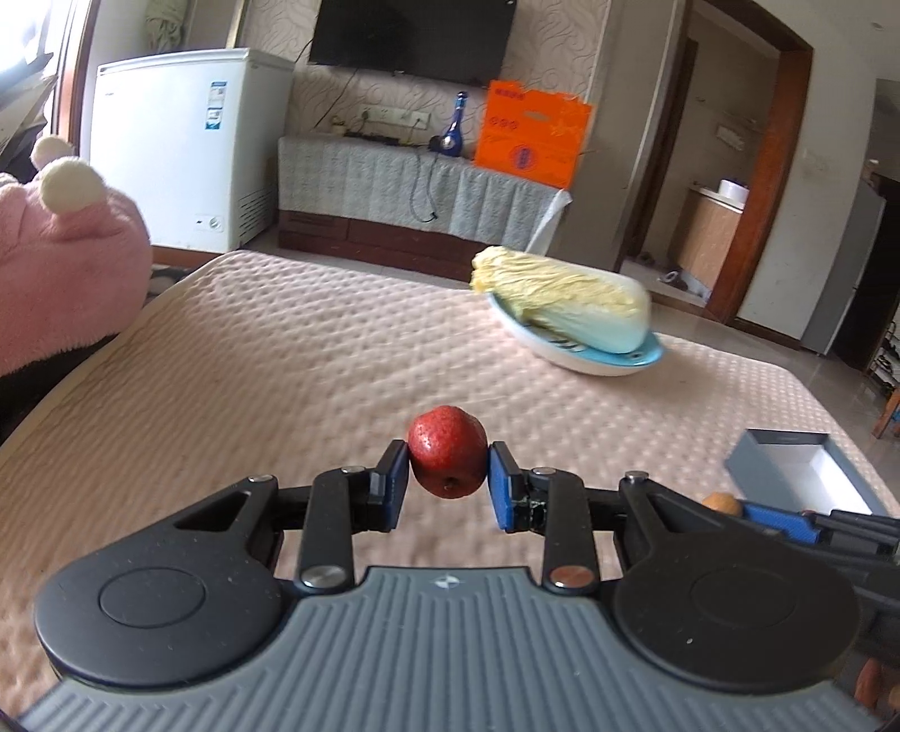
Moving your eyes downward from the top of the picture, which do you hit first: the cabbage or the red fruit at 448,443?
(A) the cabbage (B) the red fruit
A
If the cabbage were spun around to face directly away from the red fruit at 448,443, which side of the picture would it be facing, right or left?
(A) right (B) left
A
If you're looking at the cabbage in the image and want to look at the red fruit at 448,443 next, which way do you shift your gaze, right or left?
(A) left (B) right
A
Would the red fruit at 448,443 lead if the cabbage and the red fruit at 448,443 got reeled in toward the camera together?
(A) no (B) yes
B
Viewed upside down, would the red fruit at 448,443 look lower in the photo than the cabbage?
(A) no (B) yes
A
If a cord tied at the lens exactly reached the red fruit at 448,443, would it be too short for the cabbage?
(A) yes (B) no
A
